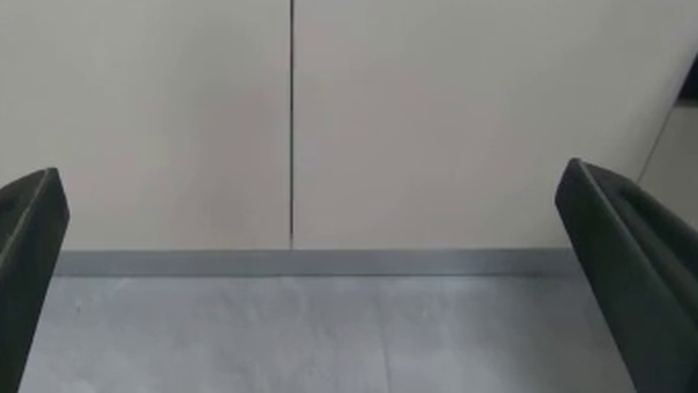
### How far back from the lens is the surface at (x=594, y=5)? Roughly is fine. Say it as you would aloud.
six hundred sixty-five millimetres

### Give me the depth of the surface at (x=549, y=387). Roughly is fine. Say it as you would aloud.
eight hundred eighty-two millimetres

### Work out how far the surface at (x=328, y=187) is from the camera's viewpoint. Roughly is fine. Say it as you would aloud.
seven hundred ninety-nine millimetres

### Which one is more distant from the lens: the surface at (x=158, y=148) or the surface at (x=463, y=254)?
the surface at (x=463, y=254)

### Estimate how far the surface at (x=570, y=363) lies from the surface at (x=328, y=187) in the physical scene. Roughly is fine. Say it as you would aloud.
four hundred eight millimetres

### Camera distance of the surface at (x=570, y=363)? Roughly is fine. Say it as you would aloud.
nine hundred fourteen millimetres

